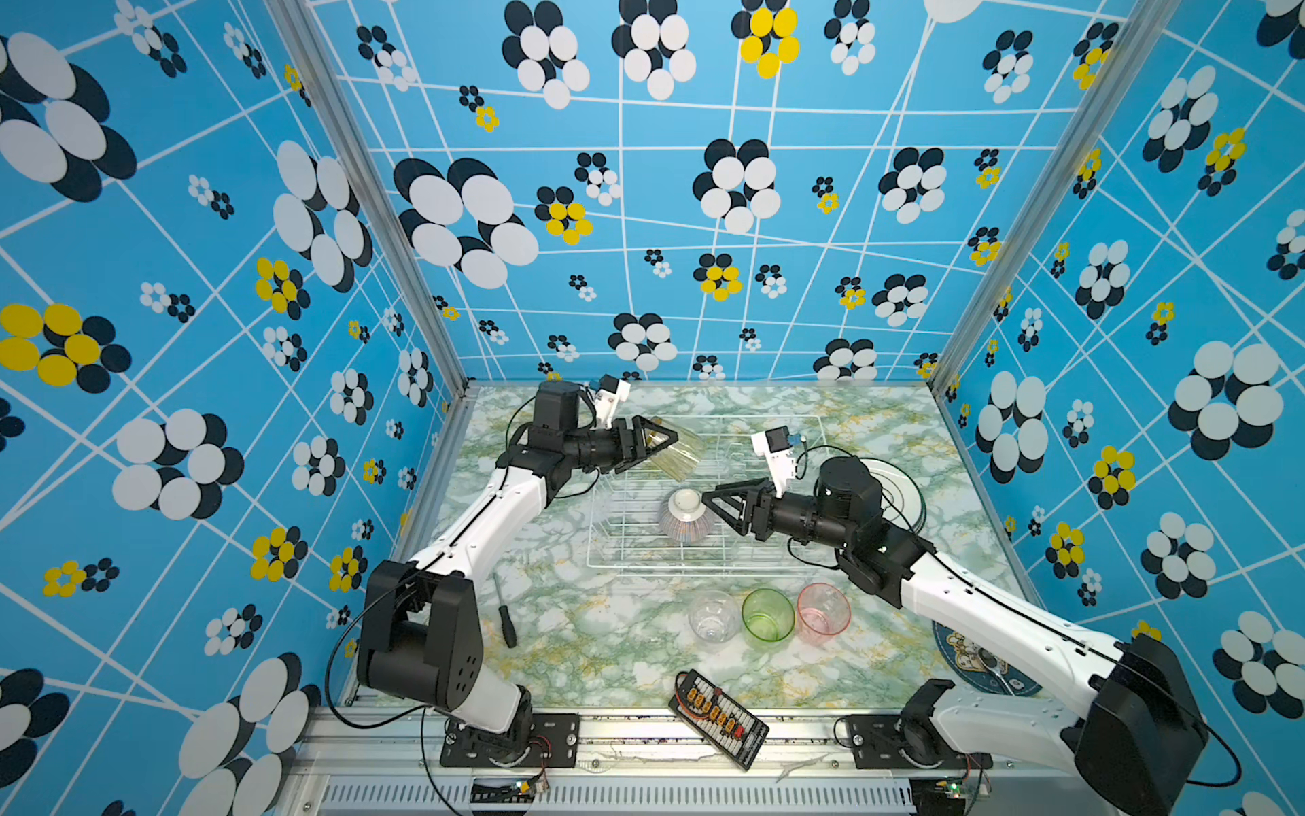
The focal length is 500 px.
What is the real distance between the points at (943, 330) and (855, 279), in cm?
26.2
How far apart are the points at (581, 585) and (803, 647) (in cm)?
39.9
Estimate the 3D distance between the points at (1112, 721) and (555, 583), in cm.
76.0
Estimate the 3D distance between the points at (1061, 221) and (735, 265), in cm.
57.1
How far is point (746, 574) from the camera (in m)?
0.92
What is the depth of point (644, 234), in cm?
97.7
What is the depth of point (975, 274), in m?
1.02
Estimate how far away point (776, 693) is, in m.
0.80
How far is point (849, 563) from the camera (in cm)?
59.4
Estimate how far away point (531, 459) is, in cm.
63.0
